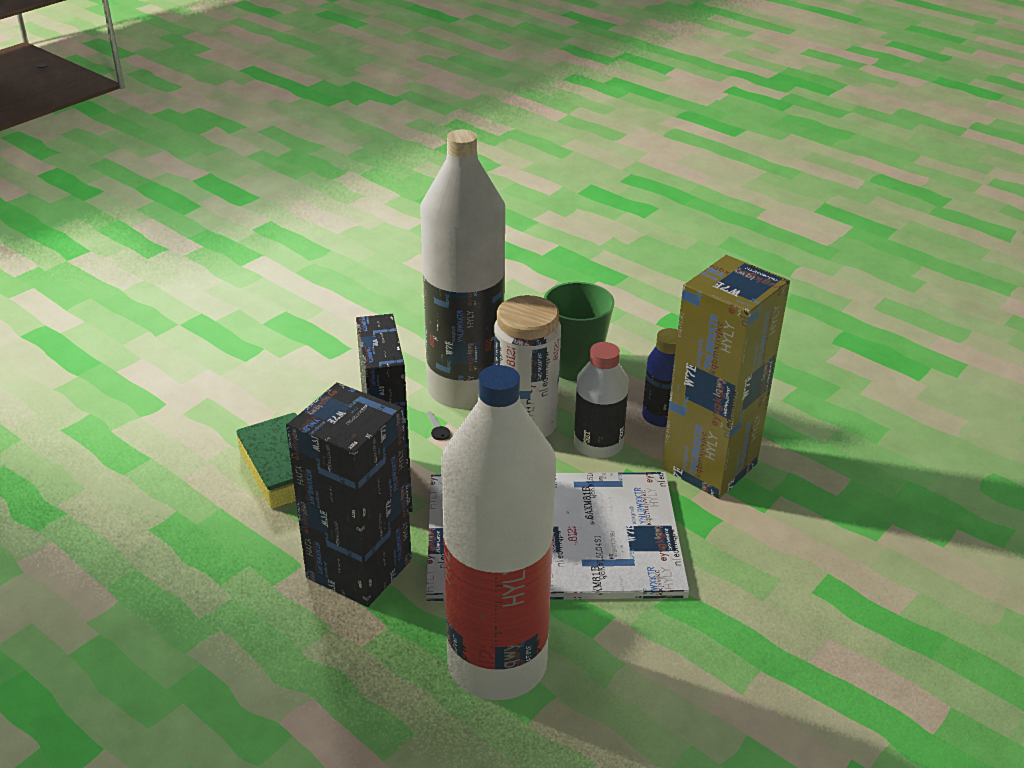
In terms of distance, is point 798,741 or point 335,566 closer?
point 798,741

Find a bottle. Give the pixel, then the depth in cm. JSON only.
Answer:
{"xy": [601, 403], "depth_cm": 122.1}

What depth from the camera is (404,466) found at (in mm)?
1065

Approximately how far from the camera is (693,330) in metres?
1.131

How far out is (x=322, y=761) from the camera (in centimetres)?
96.0

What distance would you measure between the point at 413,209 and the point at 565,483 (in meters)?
0.626

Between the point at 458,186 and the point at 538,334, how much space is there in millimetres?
168

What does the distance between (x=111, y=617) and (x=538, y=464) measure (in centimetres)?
45.9

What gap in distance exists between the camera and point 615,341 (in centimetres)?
143.9

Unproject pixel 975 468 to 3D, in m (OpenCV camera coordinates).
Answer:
(0.493, 0.090, 1.259)

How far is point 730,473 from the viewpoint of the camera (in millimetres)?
1209

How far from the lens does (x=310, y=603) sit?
3.593ft

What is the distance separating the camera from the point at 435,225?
47.17 inches

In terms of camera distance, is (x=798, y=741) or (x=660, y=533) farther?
(x=660, y=533)

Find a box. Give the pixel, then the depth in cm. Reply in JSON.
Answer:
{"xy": [723, 373], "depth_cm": 113.1}

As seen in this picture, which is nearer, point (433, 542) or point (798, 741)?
point (798, 741)

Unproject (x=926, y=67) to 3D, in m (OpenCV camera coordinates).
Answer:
(0.750, -0.572, 2.141)

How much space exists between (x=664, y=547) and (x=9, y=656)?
0.604 meters

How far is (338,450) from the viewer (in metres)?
0.988
